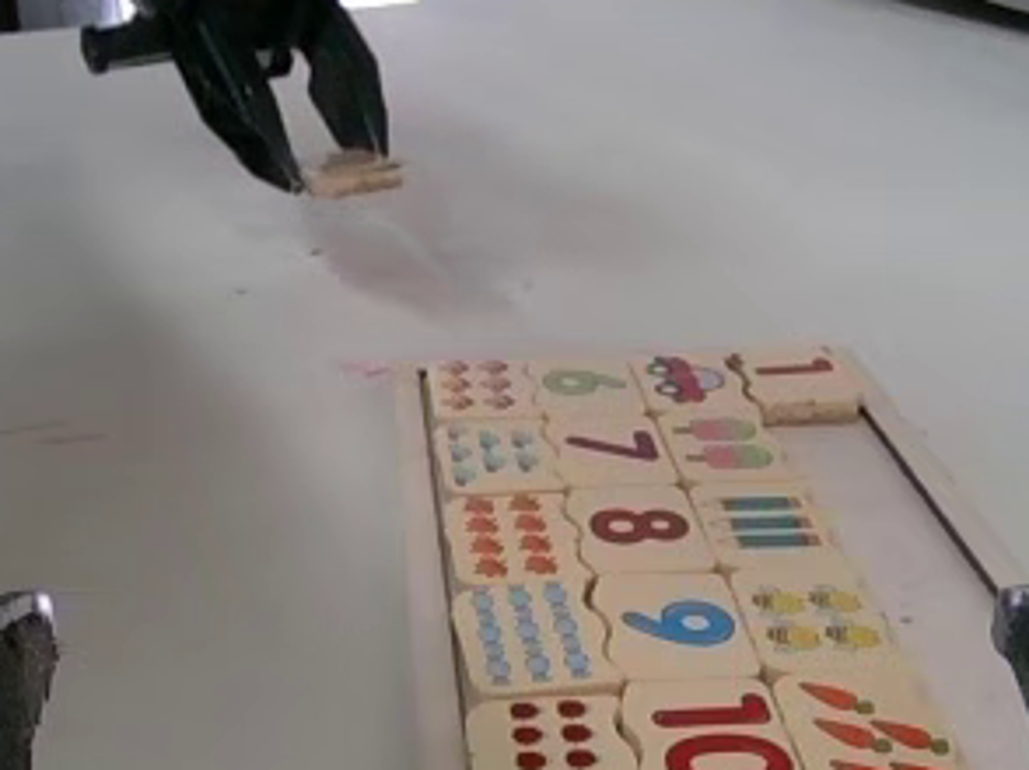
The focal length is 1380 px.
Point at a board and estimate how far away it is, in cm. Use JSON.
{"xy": [827, 537], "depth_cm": 29.5}
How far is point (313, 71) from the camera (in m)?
0.465
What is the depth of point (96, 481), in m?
0.335
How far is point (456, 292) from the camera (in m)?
0.431
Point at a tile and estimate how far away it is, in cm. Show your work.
Pixel: (719, 768)
Endpoints: (637, 762), (791, 754)
Size in pixels = sqrt((791 - 637)^2 + (762 - 754)^2) = 154 px
Real size ≈ 2.7 cm
Depth = focal length * real size / size in pixels = 1380 * 2.7 / 154 = 24.2 cm
